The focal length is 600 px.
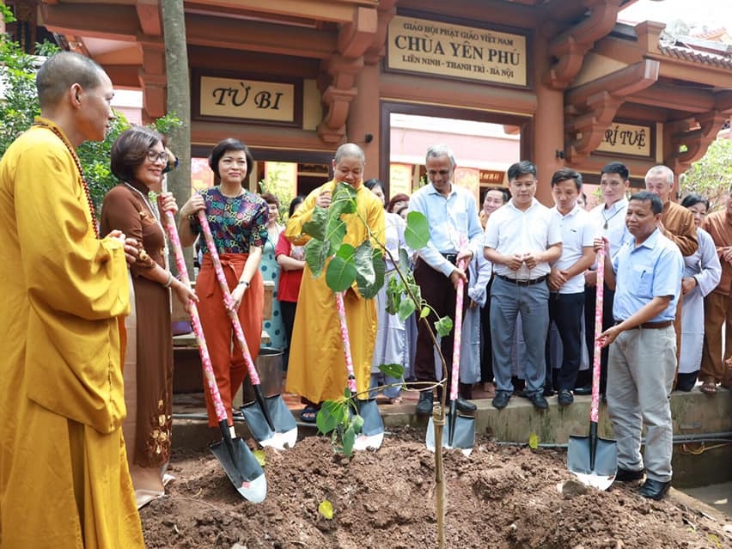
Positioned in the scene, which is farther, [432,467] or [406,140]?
[406,140]

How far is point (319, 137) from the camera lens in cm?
684

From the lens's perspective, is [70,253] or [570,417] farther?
[570,417]

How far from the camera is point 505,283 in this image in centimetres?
428

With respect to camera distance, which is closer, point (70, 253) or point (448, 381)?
point (70, 253)

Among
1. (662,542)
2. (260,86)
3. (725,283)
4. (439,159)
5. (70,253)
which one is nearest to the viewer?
(70,253)

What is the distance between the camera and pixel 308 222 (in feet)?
5.87

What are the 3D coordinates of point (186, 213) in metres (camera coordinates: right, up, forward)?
(-1.00, 0.34, 3.37)

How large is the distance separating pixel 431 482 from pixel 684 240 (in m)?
2.80

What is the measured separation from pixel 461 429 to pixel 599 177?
20.8 ft

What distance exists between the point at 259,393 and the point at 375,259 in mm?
1722

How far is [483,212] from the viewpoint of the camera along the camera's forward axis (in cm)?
653

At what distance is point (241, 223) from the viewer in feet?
11.3

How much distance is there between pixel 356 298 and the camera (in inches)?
150

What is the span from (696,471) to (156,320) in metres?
4.87

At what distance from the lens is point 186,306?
9.83 feet

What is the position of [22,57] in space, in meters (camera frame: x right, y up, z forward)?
(-2.30, 1.46, 4.07)

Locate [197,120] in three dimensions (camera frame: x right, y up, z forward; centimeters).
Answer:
(-179, 163, 642)

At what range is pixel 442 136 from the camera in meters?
16.7

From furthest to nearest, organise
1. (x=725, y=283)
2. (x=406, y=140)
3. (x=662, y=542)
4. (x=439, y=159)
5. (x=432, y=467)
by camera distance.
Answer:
(x=406, y=140), (x=725, y=283), (x=439, y=159), (x=432, y=467), (x=662, y=542)

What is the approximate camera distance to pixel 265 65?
6.68 meters

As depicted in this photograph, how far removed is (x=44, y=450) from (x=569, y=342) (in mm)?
3498

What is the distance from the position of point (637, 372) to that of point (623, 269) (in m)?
0.63
